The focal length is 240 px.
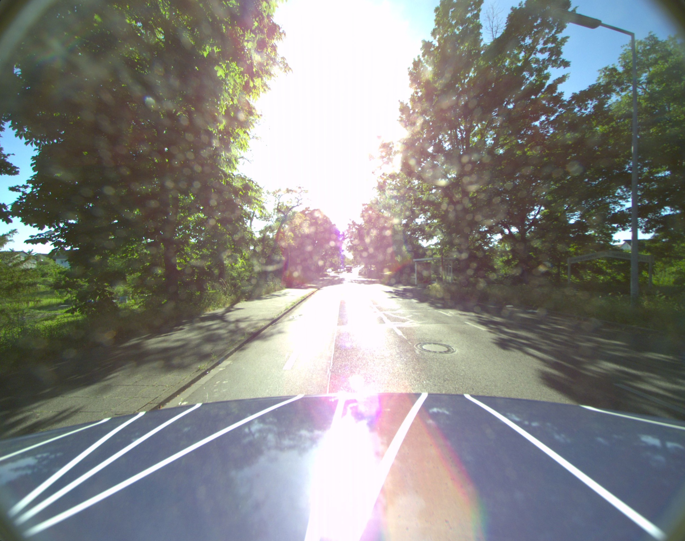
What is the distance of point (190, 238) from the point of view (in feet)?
37.7

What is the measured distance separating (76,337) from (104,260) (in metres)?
4.21

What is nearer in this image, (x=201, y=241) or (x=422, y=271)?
(x=201, y=241)

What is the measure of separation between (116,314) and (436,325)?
30.2ft

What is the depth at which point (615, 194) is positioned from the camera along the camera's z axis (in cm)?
1624

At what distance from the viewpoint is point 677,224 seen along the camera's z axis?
1068cm

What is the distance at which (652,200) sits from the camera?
29.7 feet

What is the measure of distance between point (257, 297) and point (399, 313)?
850cm

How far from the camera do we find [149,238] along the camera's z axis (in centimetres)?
779

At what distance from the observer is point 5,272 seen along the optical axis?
357 inches

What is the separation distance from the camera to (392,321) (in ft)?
25.7

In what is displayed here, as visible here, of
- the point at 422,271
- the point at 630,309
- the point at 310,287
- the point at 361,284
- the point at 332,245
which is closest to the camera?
the point at 630,309

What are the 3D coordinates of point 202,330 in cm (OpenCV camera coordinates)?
(-390, 158, 661)

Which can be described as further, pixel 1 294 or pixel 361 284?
pixel 361 284

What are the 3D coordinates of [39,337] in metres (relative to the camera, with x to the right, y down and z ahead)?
(-6.19, 1.32, 4.89)

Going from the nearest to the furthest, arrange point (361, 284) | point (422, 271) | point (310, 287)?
point (422, 271) < point (310, 287) < point (361, 284)

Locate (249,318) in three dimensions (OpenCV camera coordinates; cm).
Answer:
(-326, 157, 829)

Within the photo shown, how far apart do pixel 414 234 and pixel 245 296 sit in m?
19.0

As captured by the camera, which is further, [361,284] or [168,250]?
[361,284]

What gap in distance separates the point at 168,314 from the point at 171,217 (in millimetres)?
3856

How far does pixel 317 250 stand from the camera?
42793 mm

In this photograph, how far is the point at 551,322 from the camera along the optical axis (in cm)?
739

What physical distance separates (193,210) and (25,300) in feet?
27.6
